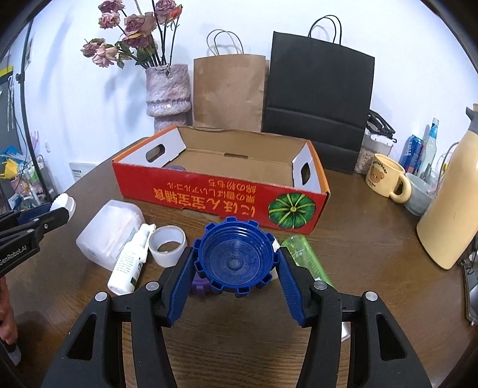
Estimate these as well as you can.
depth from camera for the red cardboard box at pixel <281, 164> Roughly 40.7 cm.
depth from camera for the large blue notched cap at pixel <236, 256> Roughly 11.5 cm.
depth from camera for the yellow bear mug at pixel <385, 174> Roughly 31.3 cm.
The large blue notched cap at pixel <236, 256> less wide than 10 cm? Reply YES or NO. YES
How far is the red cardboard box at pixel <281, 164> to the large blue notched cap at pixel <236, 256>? Around 33.3 cm.
